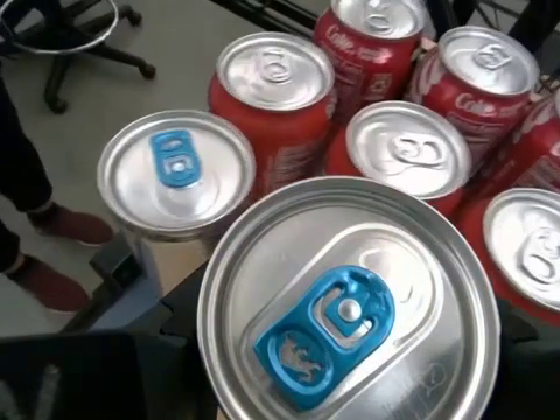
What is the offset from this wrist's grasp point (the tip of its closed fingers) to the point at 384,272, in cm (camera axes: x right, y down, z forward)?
(0.9, -0.6, -2.7)

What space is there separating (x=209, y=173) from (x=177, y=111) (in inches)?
1.18

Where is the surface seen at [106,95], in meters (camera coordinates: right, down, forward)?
(-0.743, -0.493, 1.647)

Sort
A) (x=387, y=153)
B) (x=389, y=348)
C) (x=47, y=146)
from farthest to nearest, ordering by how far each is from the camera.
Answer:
(x=47, y=146) → (x=387, y=153) → (x=389, y=348)

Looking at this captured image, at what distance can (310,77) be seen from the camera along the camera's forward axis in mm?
176

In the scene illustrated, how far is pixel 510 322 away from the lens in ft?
0.22

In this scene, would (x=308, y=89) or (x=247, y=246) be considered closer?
(x=247, y=246)

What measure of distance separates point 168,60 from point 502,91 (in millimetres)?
1848

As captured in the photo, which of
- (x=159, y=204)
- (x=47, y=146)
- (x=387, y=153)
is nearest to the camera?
(x=159, y=204)

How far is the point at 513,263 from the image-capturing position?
13.8cm

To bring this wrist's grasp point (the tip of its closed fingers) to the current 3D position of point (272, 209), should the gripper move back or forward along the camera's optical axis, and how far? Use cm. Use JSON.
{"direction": "back", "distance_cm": 2.1}

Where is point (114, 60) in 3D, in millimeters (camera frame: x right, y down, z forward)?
(-727, -660, 1689)

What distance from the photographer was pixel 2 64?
1.67 meters

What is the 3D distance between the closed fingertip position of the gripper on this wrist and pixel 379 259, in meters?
0.03

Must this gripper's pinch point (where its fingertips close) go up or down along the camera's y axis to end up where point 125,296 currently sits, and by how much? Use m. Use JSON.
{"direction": "down", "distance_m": 0.063}

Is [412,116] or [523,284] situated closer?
[523,284]

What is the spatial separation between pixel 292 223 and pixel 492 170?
185mm

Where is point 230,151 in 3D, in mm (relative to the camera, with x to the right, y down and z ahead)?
(-18, -21, 137)

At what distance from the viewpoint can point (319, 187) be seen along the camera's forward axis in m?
0.09

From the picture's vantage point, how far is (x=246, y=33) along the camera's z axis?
6.418 ft

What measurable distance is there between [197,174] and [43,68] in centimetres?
195.7

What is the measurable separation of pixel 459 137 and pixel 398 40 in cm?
7.0

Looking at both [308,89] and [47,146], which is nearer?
[308,89]

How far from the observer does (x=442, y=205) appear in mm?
153

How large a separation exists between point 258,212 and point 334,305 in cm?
2.7

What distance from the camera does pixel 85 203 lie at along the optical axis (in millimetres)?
1377

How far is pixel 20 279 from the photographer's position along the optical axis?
45.16 inches
